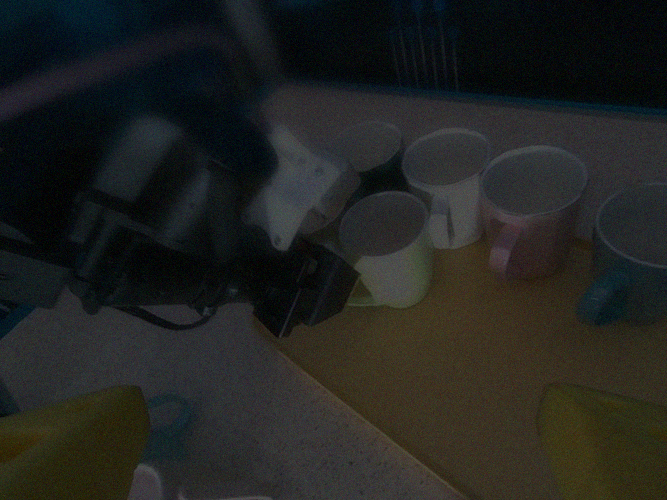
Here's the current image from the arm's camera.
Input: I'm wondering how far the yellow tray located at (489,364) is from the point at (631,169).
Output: 289 millimeters
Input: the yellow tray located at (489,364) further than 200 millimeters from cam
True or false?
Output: true
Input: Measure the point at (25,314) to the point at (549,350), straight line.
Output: 758 millimeters
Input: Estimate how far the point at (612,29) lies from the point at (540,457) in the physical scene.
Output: 492 millimeters
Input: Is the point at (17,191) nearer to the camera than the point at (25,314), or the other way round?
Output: the point at (17,191)
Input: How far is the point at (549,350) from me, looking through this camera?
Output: 355 millimeters
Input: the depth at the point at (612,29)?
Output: 484 millimeters
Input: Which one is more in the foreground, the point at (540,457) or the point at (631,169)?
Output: the point at (540,457)
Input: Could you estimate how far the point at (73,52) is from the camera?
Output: 625 millimeters
